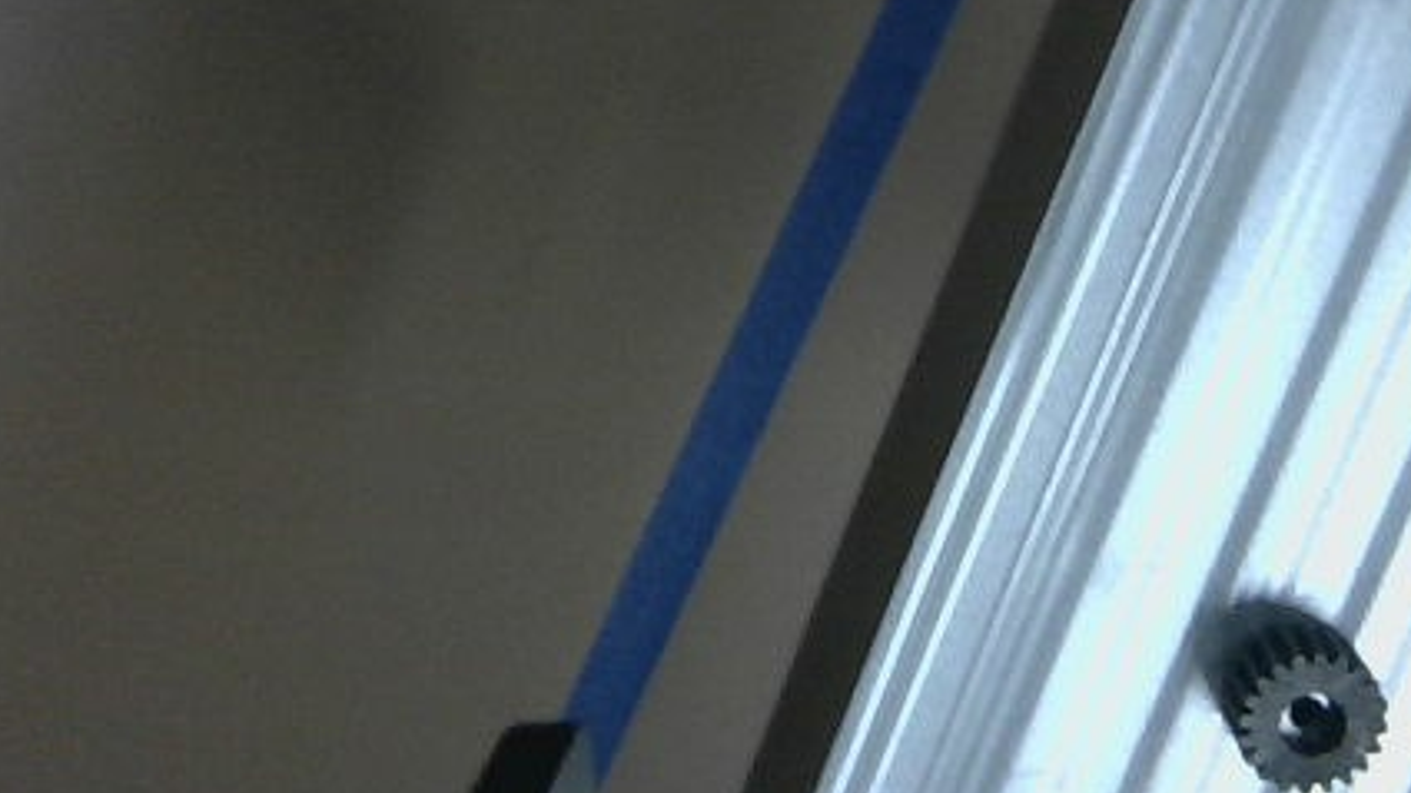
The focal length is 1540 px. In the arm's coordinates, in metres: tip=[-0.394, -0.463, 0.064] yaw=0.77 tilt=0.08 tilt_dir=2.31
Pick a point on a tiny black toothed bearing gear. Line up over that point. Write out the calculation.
Tiny black toothed bearing gear: pixel (1303, 695)
Where the gripper would land: (1018, 578)
Gap right in the image ≈ 0.038 m
Gap up in the image ≈ -0.015 m
Image right, in the arm's axes = (cos(yaw), sin(yaw)) = (cos(0.77), sin(0.77)) = (0.718, 0.696)
Image up, in the arm's axes = (-sin(yaw), cos(yaw)) = (-0.696, 0.718)
Move = gap right · image right + gap up · image up = 0.038 · (0.718, 0.696) + (-0.015) · (-0.696, 0.718) = (0.038, 0.016) m
Goal = tip + move = (-0.394, -0.463) + (0.038, 0.016) = (-0.356, -0.447) m
Length of the move = √(0.038² + 0.016²) = 0.041 m
Already lined up (within 0.02 m)? 0.041 ≥ 0.02, so no
